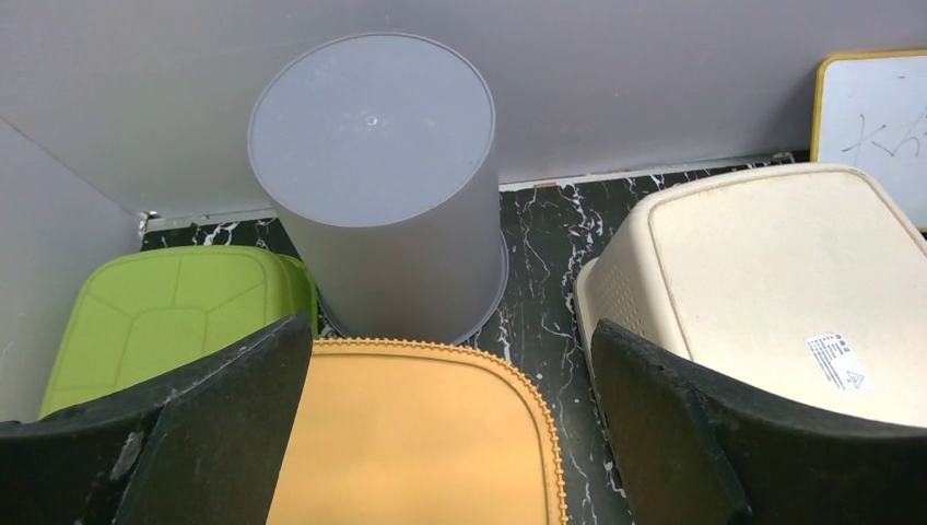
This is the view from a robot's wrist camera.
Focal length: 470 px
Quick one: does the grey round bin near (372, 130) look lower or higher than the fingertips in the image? higher
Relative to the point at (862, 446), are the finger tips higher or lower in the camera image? higher
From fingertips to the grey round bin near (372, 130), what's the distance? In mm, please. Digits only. 253
